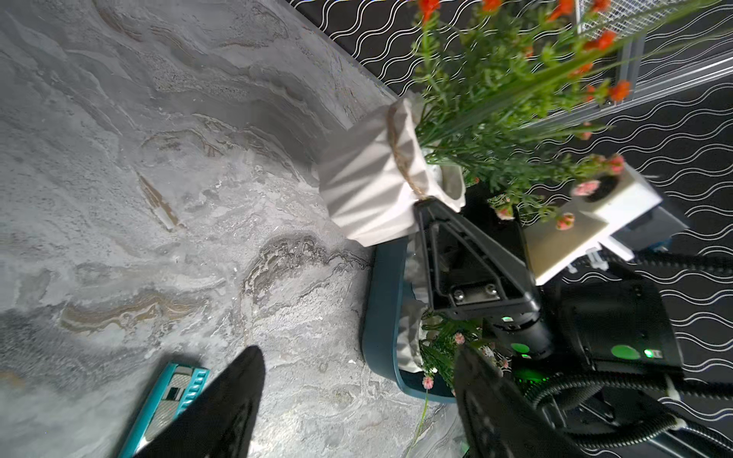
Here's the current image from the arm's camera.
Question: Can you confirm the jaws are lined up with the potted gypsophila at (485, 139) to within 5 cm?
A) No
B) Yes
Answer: A) No

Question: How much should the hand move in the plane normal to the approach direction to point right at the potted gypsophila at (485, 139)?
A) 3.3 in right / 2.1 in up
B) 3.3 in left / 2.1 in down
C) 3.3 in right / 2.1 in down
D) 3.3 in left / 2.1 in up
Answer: A) 3.3 in right / 2.1 in up

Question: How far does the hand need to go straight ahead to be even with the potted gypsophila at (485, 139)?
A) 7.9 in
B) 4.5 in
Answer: B) 4.5 in

